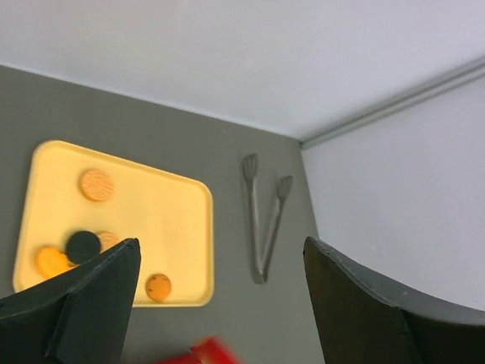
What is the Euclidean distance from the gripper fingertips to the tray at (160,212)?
approximately 412 mm

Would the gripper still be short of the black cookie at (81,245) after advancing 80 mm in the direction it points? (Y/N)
Y

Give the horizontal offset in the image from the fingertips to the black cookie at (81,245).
184 mm to the left

